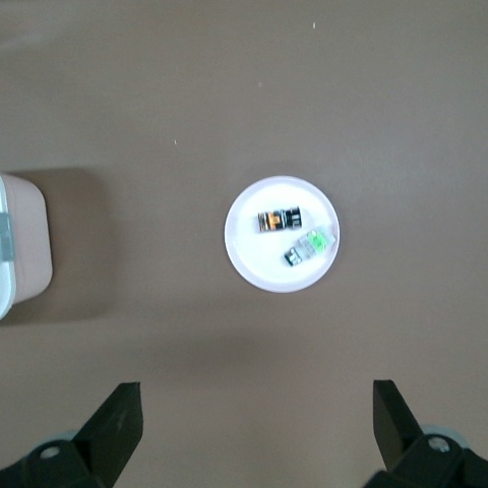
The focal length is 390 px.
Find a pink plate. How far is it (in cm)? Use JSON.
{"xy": [251, 266], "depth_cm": 64.3}
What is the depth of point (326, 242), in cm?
62.5
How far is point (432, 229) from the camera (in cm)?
64.1
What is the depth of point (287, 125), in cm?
64.0
